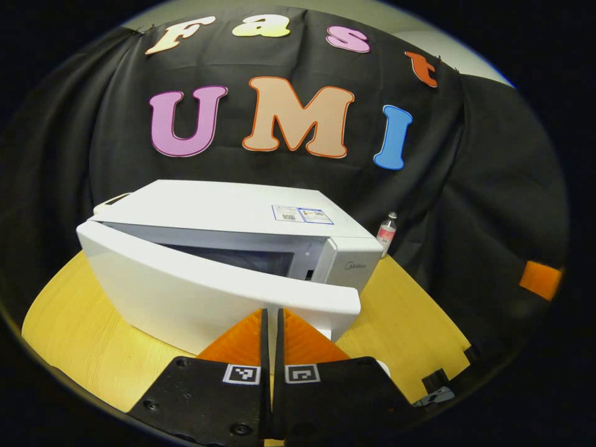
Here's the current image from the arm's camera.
closer one (the point at (408, 290), the microwave at (224, 248)): the microwave at (224, 248)
measured distance the microwave at (224, 248) to the point at (420, 241): 97 cm
the point at (281, 305) depth estimate: 13 cm
the point at (420, 241) camera depth: 87 cm
the point at (293, 181) distance from viewpoint: 65 cm
